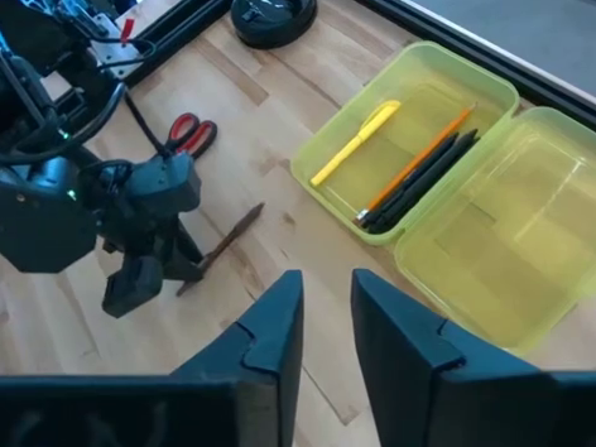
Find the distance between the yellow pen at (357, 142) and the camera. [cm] 46.1 cm
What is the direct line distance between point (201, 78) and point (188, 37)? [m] 0.095 m
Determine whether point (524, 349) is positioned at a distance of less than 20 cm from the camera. no
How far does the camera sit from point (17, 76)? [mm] 286 mm
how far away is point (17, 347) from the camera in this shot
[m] 0.493 m
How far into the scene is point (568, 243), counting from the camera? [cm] 36.5 cm
